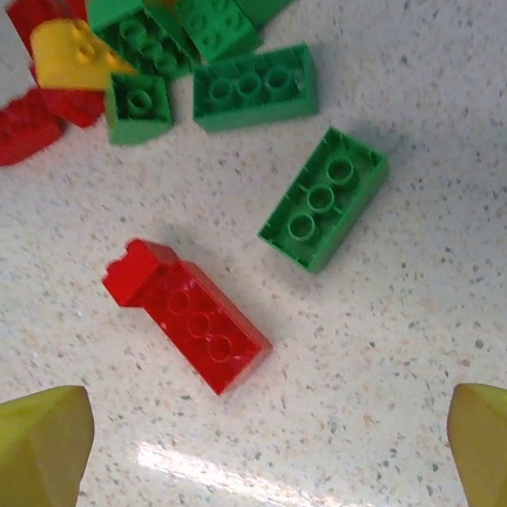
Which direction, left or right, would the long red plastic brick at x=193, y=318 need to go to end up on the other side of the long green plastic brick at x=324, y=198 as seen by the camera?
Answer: right
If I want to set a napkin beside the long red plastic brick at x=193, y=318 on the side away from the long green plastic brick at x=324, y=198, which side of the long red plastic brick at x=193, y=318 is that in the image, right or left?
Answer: left
